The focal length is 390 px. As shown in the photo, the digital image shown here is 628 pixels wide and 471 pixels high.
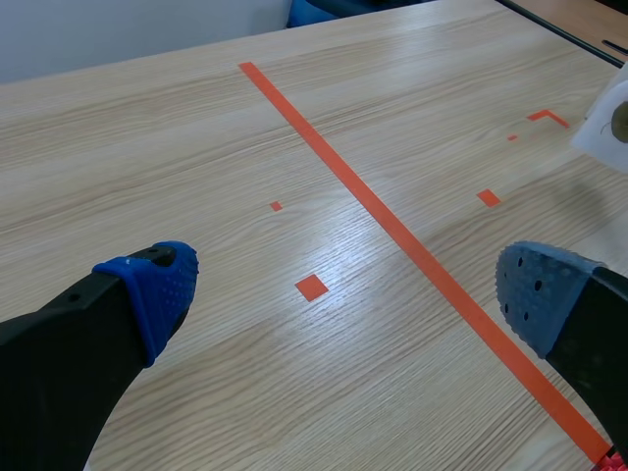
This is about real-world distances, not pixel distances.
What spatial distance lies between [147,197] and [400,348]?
24.0cm

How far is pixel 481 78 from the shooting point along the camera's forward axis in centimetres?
48.2

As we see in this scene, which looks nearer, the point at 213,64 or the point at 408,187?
the point at 408,187

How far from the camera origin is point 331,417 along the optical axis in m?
0.248

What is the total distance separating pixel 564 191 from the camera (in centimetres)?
38.5

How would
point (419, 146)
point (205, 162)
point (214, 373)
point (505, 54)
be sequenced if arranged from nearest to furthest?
1. point (214, 373)
2. point (205, 162)
3. point (419, 146)
4. point (505, 54)

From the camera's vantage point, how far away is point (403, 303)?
298mm

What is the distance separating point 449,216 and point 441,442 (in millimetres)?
190

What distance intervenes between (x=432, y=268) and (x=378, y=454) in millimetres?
149

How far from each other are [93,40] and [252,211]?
2.961 feet

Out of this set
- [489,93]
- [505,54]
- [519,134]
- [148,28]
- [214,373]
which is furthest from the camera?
[148,28]

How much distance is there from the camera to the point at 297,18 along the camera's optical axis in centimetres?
125.7

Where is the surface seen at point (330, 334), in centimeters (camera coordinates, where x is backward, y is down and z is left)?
(-27.9, 6.6, -0.9)

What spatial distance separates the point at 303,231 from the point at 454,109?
0.250 meters

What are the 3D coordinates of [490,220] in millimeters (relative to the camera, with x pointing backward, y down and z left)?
(-354, -21, -159)

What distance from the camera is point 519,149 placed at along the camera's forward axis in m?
0.414

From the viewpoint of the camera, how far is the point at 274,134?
38.7 centimetres

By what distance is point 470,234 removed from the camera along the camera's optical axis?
0.343m

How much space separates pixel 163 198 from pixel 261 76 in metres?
0.199

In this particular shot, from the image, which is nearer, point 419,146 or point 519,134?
point 419,146

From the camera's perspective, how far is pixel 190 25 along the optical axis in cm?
110.4

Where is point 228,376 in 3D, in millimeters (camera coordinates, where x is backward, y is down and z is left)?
(-255, 89, 59)
